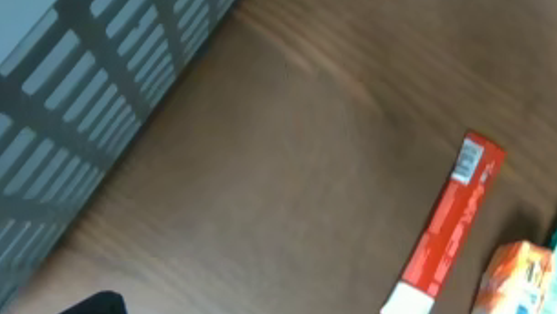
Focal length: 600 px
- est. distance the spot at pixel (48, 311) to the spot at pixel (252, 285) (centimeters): 12.8
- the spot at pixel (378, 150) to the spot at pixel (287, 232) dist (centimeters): 8.8
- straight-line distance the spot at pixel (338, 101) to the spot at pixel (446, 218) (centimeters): 11.7
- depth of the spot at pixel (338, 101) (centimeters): 44.4
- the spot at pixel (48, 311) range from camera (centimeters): 42.1
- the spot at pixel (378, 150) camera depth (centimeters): 43.6
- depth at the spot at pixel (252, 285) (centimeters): 42.0
